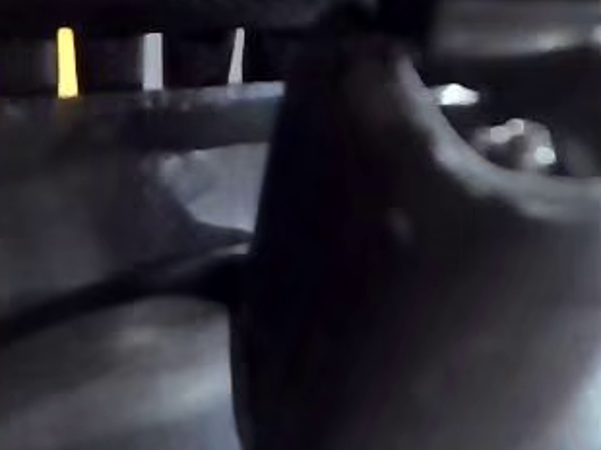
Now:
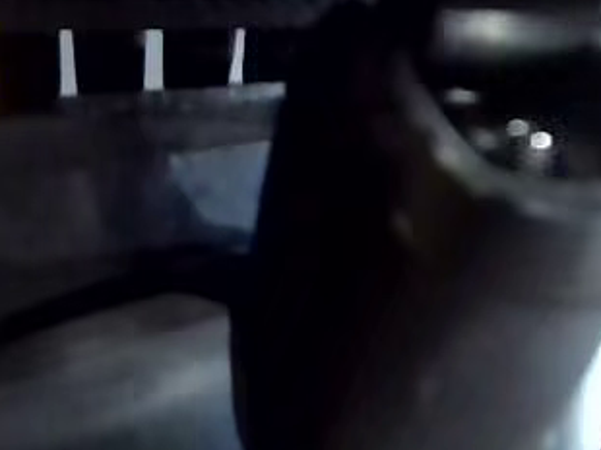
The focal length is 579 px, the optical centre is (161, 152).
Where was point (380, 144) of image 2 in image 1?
on the gripper
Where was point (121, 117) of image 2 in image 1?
moved
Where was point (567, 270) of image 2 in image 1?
on the gripper
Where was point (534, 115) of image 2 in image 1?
on the gripper
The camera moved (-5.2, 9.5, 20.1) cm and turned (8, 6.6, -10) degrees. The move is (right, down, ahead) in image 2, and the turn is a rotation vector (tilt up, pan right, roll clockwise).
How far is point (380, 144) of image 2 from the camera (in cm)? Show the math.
Same point in image 1: it moves with the camera, so can't triangulate
Depth: about 5.3 cm
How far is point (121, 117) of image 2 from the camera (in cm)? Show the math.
Same point in image 1: it moved, so can't triangulate
Depth: about 10.3 cm
